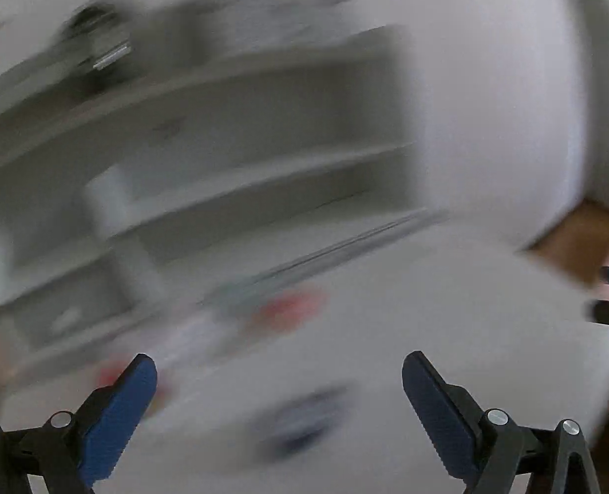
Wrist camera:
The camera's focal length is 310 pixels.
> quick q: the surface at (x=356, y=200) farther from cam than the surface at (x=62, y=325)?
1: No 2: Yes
2
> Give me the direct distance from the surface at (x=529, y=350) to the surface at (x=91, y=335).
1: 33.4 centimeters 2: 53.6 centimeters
2
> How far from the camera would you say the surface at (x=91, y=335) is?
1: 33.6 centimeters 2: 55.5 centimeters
1
